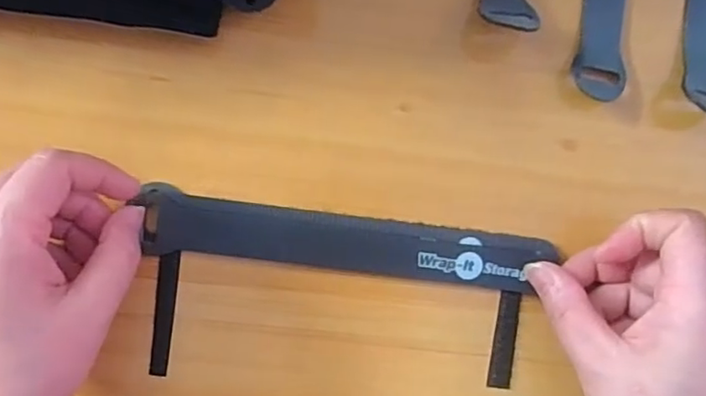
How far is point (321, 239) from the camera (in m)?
0.279
